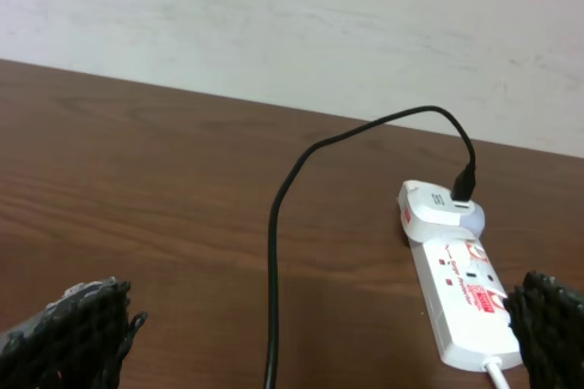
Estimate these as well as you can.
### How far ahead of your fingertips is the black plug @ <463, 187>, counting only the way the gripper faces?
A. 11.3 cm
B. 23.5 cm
B

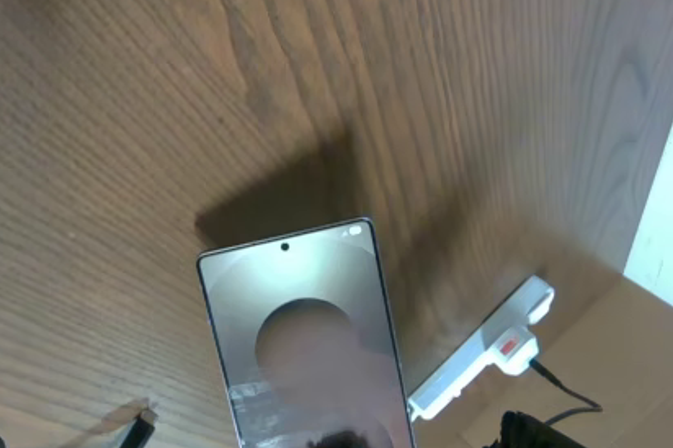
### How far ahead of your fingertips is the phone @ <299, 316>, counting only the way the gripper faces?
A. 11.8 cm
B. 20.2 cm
A

